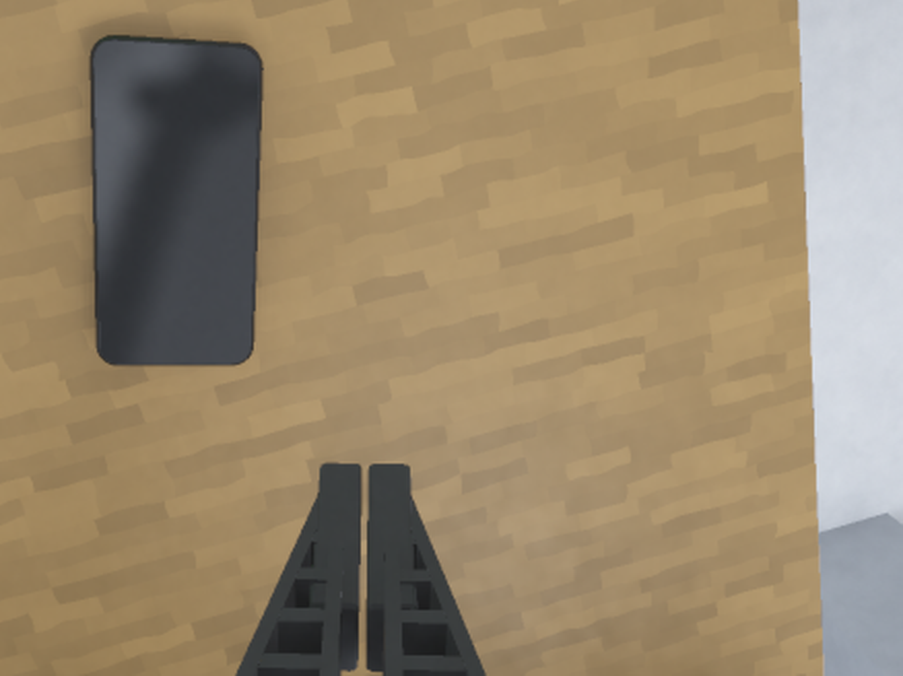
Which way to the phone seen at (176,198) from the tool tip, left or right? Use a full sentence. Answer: To grasp the phone seen at (176,198), the jaws have to slide left.
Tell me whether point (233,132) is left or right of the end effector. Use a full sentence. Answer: To center on point (233,132), the arm must translate left.
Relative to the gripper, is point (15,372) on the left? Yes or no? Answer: yes
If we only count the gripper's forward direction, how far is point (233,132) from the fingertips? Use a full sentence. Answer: The forward offset of point (233,132) from the gripper's fingertips along the approach axis is 27.6 cm.
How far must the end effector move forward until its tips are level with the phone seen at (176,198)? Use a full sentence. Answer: In the gripper's forward direction, the gap from the tips to the phone seen at (176,198) measures 26.6 cm.
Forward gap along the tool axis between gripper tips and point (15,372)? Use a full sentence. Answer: Depth-wise, along the approach, point (15,372) lies in front of the fingers by 24.7 cm.
